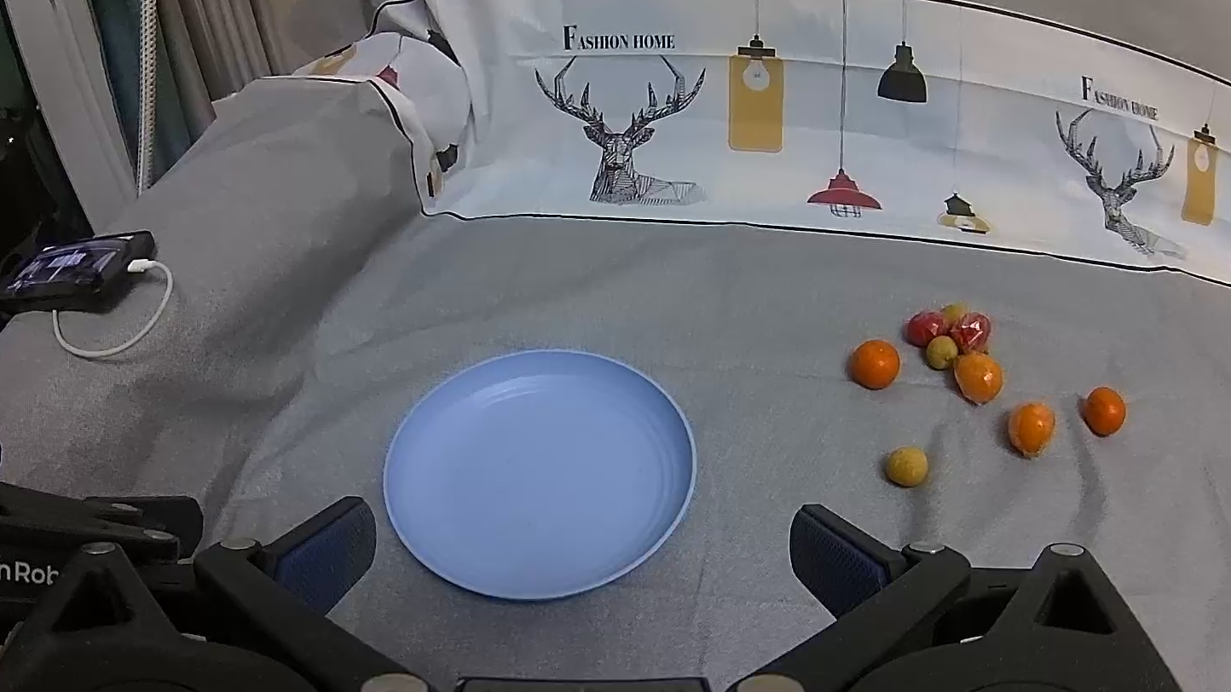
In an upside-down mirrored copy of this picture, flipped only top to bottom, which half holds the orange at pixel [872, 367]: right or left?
Right
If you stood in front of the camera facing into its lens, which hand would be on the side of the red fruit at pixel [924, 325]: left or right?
Left
